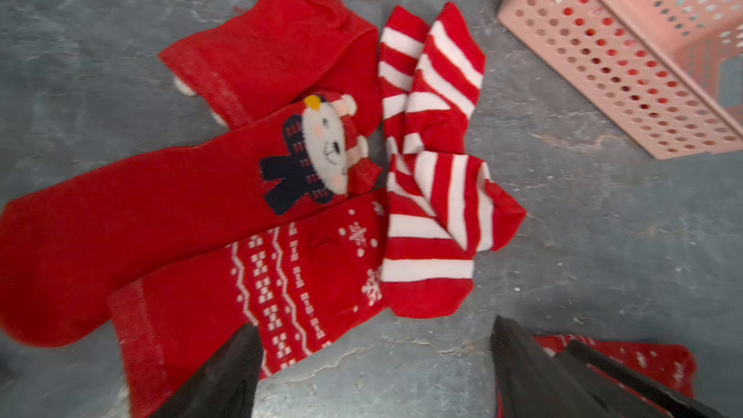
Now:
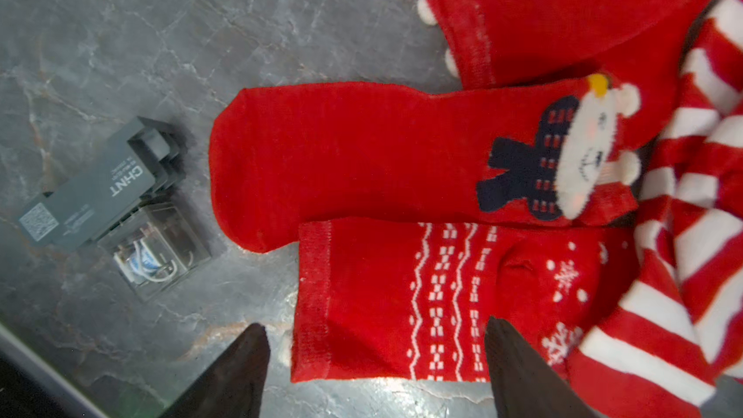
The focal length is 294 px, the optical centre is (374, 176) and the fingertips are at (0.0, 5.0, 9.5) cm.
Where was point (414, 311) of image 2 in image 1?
[248, 318]
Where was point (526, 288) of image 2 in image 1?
[334, 257]
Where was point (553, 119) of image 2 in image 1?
[290, 133]
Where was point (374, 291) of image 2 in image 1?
[203, 319]
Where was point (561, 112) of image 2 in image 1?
[292, 126]
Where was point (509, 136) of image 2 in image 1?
[269, 154]
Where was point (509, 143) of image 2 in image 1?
[272, 159]
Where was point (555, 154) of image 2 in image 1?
[305, 155]
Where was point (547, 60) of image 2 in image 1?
[283, 96]
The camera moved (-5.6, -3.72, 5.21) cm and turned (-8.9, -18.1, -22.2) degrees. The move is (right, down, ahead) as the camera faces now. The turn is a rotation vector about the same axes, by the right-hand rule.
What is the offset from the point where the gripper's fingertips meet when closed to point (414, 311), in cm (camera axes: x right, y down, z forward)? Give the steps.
Same point in image 1: (248, 318)
Lens distortion: small
With the camera's turn undone = (248, 318) rotated by (8.9, 18.1, 22.2) degrees = (320, 223)
Shift in x = 320 − 414 = -94 px
Pixels from centre = 320 − 374 = -54 px
Depth = (focal length × move right − pixels from centre × move ahead) / shift = (294 × (-5.6) − (-54) × 5.21) / (-94) = (-1646.4 − (-281.34)) / (-94) = -1365.06 / (-94) = 14.5 cm
Right of the camera ≈ 2.0 cm
Down from the camera ≈ 6.3 cm
Offset = (right, down, depth) − fingertips = (2.0, 6.3, 14.5) − (0.0, 5.0, 9.5) = (2.0, 1.3, 5.0) cm
Is that point where the fingertips would close? no
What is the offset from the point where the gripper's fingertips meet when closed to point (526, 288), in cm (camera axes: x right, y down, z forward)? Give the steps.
Same point in image 1: (334, 257)
Lens distortion: small
With the camera's turn undone = (334, 257) rotated by (8.9, 18.1, 22.2) degrees = (407, 207)
Shift in x = 407 − 526 = -119 px
Pixels from centre = 407 − 374 = 33 px
Depth = (focal length × move right − pixels from centre × move ahead) / shift = (294 × (-5.6) − 33 × 5.21) / (-119) = (-1646.4 − 171.93) / (-119) = -1818.33 / (-119) = 15.3 cm
Right of the camera ≈ 7.9 cm
Down from the camera ≈ 5.5 cm
Offset = (right, down, depth) − fingertips = (7.9, 5.5, 15.3) − (0.0, 5.0, 9.5) = (7.9, 0.5, 5.8) cm
Is that point where the fingertips would close? no
